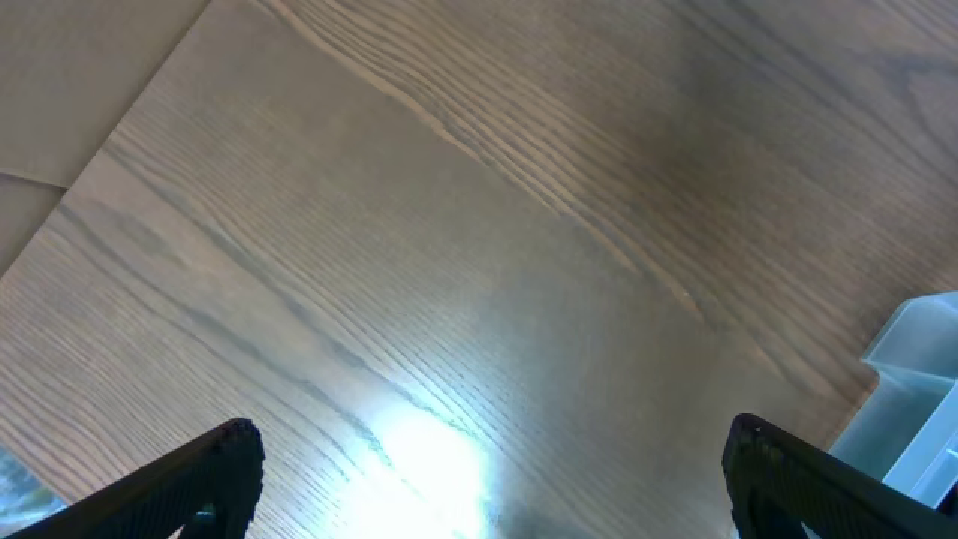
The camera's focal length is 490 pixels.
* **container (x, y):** (921, 393)
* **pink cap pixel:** Not found
